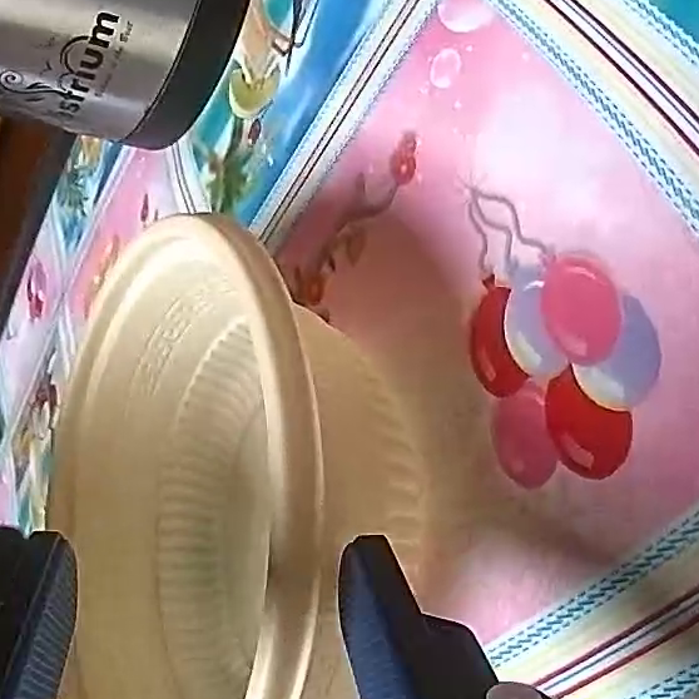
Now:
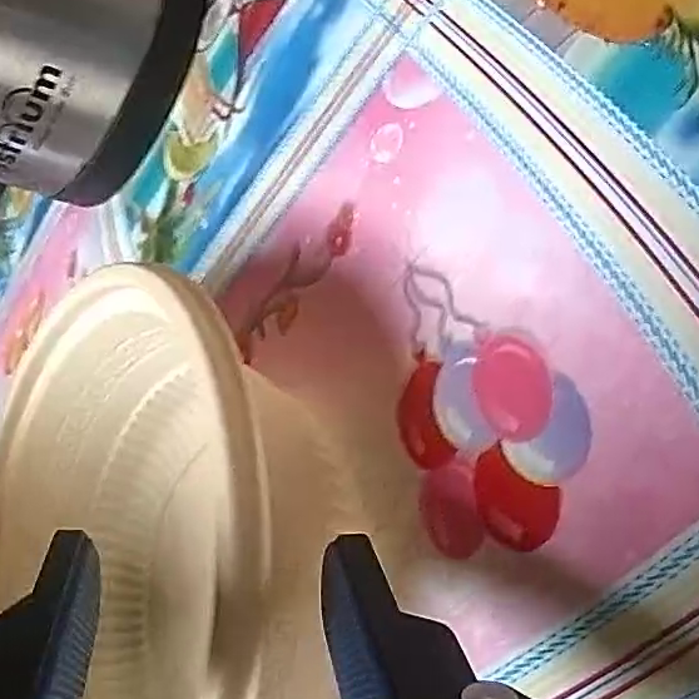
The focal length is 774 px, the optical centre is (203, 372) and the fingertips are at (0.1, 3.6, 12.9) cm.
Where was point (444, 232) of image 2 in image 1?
[506, 155]
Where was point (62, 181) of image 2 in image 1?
[127, 126]
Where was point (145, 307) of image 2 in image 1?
[205, 257]
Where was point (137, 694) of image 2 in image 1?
[208, 635]
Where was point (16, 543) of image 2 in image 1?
[90, 496]
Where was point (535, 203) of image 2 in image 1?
[595, 122]
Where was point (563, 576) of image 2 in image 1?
[635, 504]
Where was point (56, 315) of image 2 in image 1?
[120, 268]
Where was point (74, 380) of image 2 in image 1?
[144, 327]
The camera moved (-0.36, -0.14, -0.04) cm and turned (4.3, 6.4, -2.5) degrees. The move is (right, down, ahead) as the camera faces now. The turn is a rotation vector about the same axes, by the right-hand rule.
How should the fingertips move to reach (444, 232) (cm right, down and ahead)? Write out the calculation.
Match in image 1: (506, 155)
Lens distortion: too large to triangulate
Depth ≈ 15.9 cm
Right of the camera ≈ 5.2 cm
Down from the camera ≈ -3.0 cm
Offset = (right, down, depth) - fingertips = (5.2, -3.0, 15.9) - (0.1, 3.6, 12.9) = (5.1, -6.6, 3.0) cm
Between the fingers? no
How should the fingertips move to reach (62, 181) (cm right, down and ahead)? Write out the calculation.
Match in image 1: (127, 126)
Lens distortion: too large to triangulate
Depth ≈ 30.4 cm
Right of the camera ≈ -5.8 cm
Down from the camera ≈ -7.8 cm
Offset = (right, down, depth) - fingertips = (-5.8, -7.8, 30.4) - (0.1, 3.6, 12.9) = (-5.9, -11.4, 17.5) cm
Between the fingers? no
